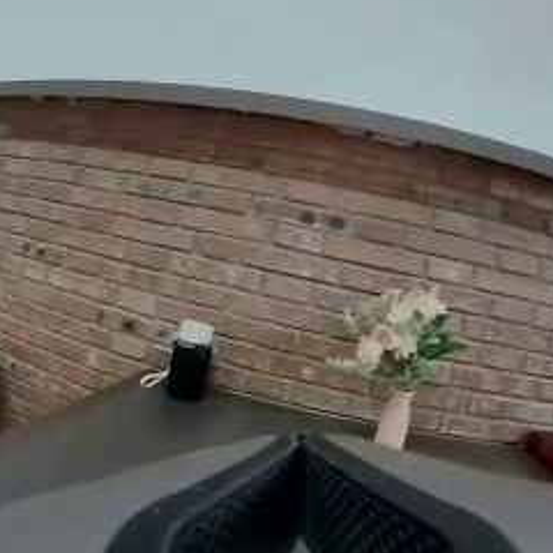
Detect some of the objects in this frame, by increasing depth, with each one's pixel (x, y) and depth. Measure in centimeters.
- flower bouquet: [402, 332], 55.3 cm
- pink vase: [392, 425], 61.0 cm
- black cup: [187, 374], 66.8 cm

